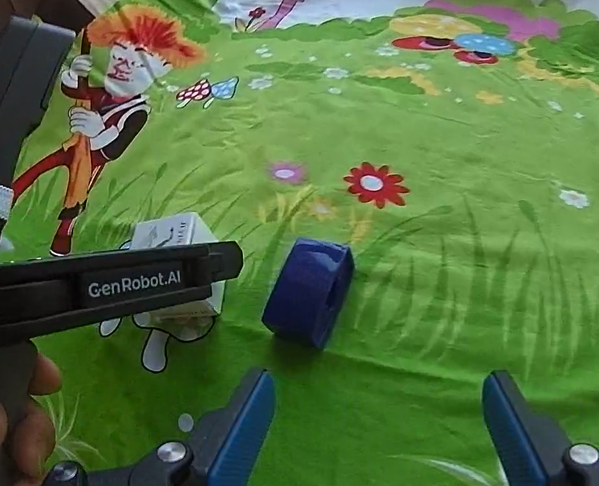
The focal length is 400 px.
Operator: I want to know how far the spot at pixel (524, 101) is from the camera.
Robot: 0.259 m.
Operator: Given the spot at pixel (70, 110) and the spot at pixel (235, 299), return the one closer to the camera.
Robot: Looks like the spot at pixel (235, 299).
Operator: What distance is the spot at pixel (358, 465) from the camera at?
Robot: Its depth is about 0.160 m.
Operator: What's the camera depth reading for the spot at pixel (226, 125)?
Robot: Looks like 0.299 m.
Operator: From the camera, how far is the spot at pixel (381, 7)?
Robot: Somewhere near 0.370 m.
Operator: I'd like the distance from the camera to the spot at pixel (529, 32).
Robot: Depth: 0.310 m.
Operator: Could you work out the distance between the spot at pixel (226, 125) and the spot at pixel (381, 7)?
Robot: My estimate is 0.224 m.
